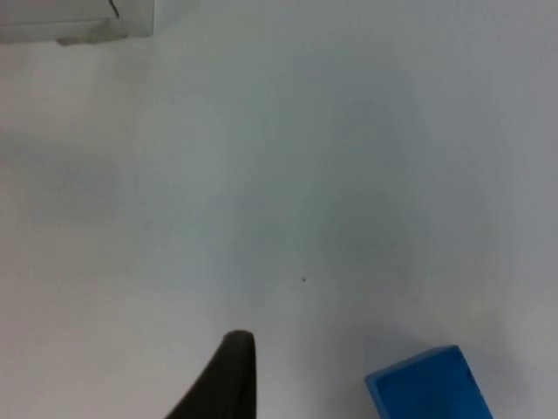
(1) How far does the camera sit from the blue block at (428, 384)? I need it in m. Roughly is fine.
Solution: roughly 0.28 meters
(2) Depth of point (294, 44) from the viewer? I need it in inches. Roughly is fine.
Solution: roughly 15 inches
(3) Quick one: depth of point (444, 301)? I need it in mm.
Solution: roughly 337 millimeters
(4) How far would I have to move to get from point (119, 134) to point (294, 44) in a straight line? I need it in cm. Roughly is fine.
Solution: roughly 14 centimeters
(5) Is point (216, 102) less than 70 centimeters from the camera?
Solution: yep
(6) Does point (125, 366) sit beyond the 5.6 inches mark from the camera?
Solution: yep
